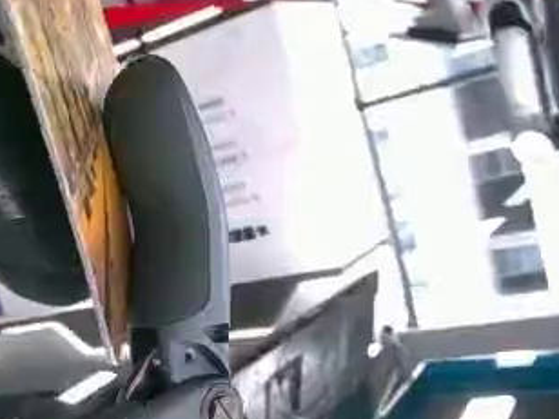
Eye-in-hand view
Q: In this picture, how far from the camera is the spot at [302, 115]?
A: 4.95 m.
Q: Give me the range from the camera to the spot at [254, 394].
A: 2.69 m.
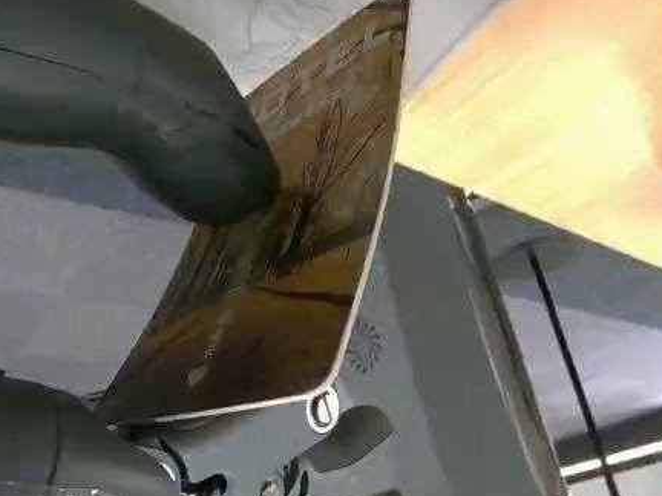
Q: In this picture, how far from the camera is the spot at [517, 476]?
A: 1.08 m.
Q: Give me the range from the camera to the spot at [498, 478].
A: 1.05 m.
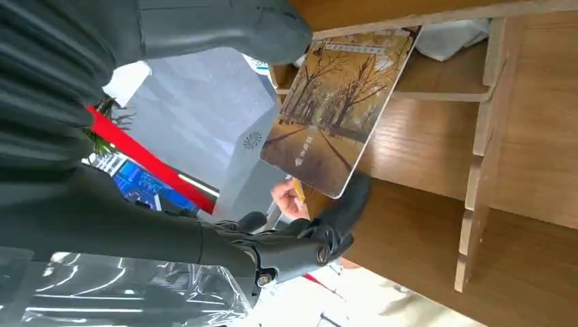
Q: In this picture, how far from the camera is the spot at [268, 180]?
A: 1.24 m.
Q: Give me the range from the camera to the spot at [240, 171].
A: 1.19 m.
